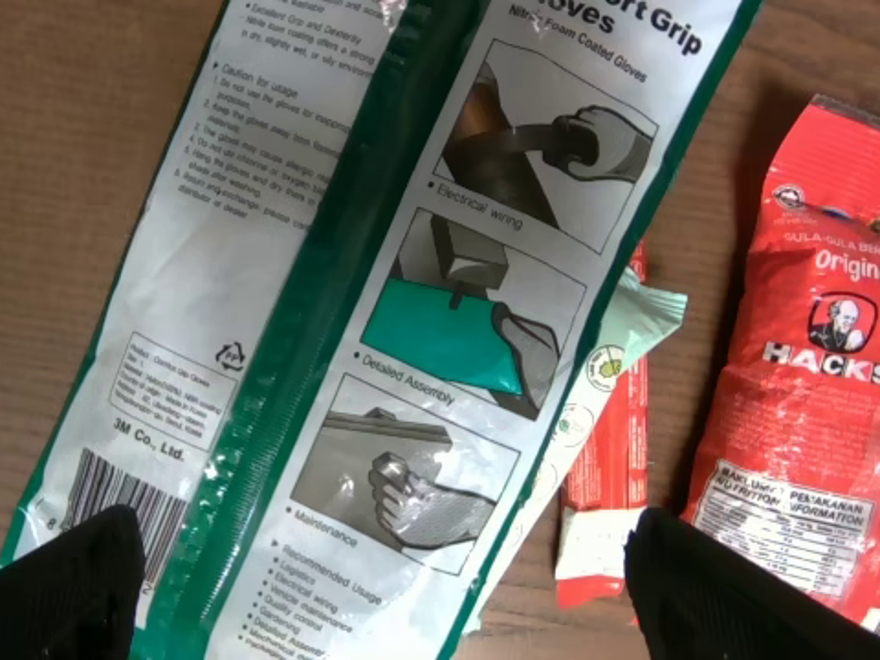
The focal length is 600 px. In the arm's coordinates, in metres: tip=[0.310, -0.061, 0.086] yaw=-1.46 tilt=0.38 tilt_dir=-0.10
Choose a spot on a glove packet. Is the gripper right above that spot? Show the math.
Glove packet: pixel (525, 275)
Spot straight below the gripper: (357, 444)
Error right in the image ≈ 0.041 m
Error up in the image ≈ 0.043 m
Image right, in the arm's axes = (cos(yaw), sin(yaw)) = (cos(-1.46), sin(-1.46)) = (0.111, -0.994)
Image up, in the arm's axes = (-sin(yaw), cos(yaw)) = (0.994, 0.111)
Move = error right * image right + error up * image up = 0.041 * (0.111, -0.994) + 0.043 * (0.994, 0.111) = (0.047, -0.036) m
Target = tip + move = (0.310, -0.061) + (0.047, -0.036) = (0.357, -0.097) m
Length of the move = sqrt(0.047^2 + (-0.036)^2) = 0.059 m
Lined up (within 0.02 m)? 0.059 >= 0.02, so no
